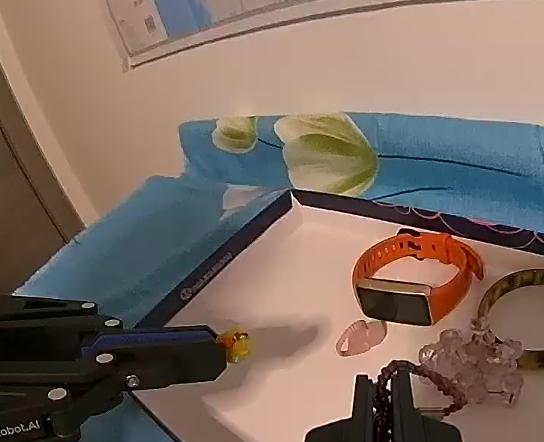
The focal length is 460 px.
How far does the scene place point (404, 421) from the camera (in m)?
0.088

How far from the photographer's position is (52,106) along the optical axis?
112.0 cm

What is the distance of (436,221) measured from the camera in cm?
25.7

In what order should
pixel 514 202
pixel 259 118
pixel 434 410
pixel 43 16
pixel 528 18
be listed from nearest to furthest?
pixel 434 410 < pixel 528 18 < pixel 514 202 < pixel 259 118 < pixel 43 16

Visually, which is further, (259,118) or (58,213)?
(58,213)

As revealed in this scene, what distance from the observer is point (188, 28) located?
0.502 metres

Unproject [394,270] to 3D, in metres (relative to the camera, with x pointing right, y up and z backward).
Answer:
(0.074, -0.030, -0.270)

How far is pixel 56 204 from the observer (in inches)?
51.96

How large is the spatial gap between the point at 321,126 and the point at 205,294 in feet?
0.634

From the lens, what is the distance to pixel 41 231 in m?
1.293

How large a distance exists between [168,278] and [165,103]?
0.361 meters

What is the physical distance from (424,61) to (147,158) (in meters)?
0.594

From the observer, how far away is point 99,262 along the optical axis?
451 mm

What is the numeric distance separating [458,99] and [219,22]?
0.889ft

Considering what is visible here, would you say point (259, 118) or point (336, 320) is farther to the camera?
point (259, 118)

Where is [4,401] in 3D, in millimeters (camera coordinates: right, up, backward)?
(-94, -55, -128)

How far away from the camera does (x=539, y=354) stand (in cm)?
17.3

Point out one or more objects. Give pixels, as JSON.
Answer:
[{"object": "small pink ring", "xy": [362, 338]}, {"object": "mottled green bangle", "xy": [540, 319]}, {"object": "clear crystal bracelet", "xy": [473, 360]}, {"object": "orange smart band", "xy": [416, 280]}]
